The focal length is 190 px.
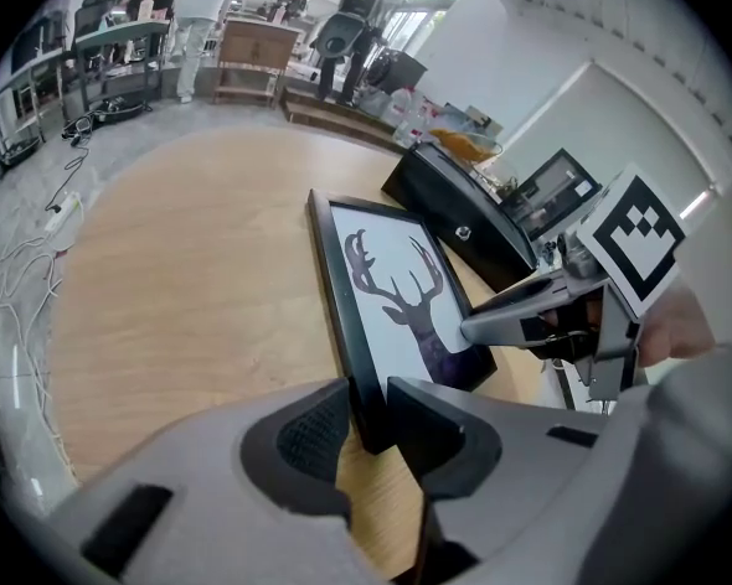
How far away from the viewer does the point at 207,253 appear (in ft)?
0.326

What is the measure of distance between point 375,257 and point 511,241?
0.210 meters

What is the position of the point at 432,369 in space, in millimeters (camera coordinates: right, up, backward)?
(53, -62, -139)

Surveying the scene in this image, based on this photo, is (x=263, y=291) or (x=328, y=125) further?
(x=328, y=125)

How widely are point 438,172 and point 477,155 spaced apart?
1538 mm

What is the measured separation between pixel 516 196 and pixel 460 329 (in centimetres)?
149.1

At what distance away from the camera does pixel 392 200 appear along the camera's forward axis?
0.239 metres

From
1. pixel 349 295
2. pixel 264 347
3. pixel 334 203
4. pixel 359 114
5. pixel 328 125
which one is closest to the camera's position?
pixel 264 347

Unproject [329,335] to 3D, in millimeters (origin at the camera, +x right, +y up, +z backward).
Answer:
(-23, -27, -116)

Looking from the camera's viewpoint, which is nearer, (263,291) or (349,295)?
(263,291)

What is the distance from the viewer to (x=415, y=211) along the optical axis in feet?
0.784

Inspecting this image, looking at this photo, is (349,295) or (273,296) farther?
(349,295)

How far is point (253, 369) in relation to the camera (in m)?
0.087

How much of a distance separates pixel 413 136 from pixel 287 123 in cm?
137.3

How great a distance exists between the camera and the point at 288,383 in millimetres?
99

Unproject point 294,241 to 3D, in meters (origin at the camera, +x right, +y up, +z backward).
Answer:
(-0.055, 0.039, -0.135)

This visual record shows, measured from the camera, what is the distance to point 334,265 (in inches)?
5.47

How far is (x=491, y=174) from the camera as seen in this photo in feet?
5.735

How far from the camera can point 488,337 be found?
0.482 ft

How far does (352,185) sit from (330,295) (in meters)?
0.161

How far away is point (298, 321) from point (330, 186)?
15.8 centimetres

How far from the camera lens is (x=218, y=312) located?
9.0cm

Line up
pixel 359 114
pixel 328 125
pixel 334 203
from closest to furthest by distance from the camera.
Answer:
pixel 334 203
pixel 328 125
pixel 359 114
